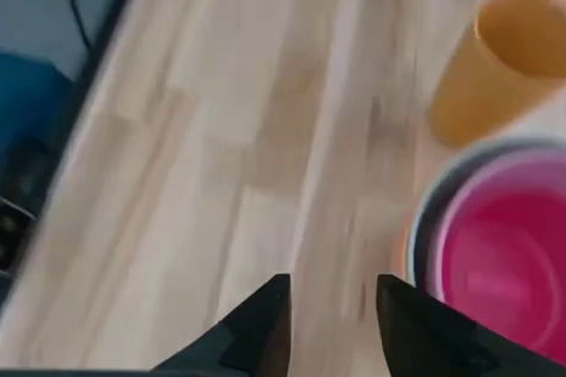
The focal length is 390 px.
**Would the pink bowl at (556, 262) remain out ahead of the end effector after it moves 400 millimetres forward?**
No.

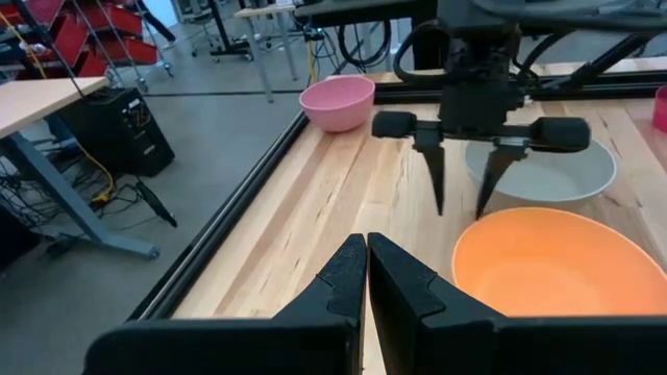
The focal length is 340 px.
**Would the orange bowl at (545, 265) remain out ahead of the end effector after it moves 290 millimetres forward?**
No.

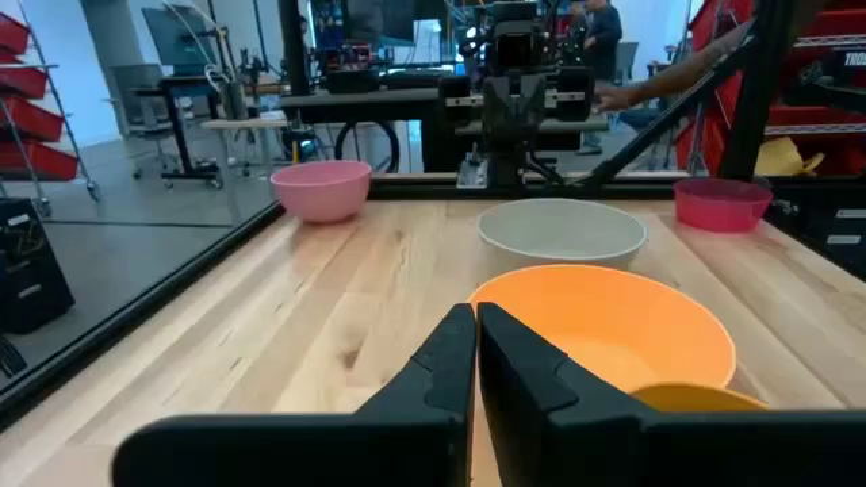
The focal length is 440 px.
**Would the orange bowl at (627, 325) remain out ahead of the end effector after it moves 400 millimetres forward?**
No.

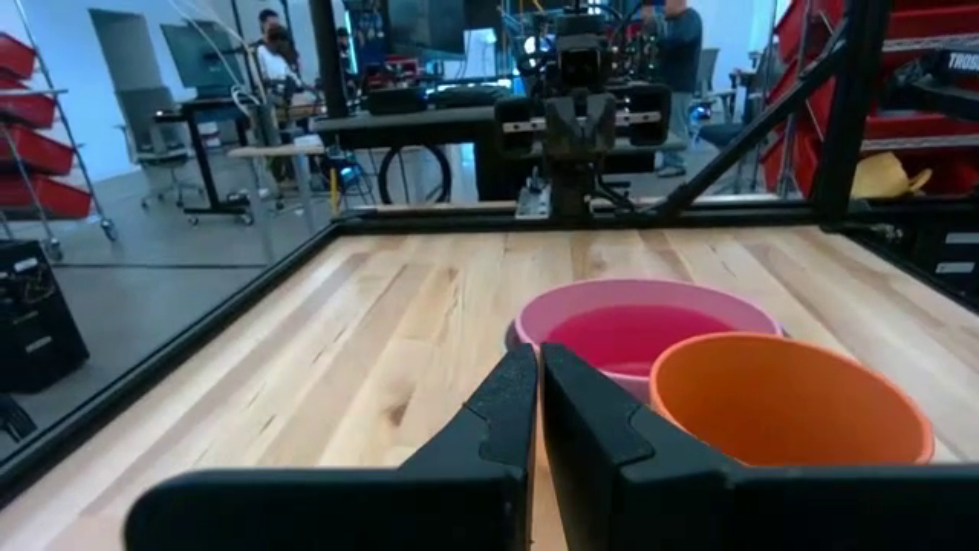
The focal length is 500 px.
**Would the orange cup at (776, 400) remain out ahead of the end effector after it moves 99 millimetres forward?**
No.

